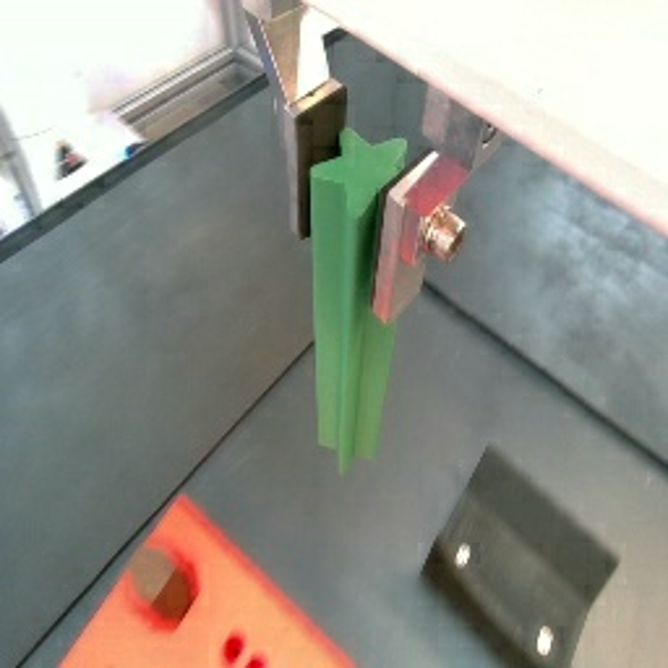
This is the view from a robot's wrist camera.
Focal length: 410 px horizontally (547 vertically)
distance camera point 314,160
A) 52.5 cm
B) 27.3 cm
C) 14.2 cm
C

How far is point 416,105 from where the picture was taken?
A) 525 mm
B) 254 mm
A

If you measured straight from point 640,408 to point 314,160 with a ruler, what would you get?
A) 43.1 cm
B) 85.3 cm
A

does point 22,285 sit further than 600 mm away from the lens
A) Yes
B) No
B

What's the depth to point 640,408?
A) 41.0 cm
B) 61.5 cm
A

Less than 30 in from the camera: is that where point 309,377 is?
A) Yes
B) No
A

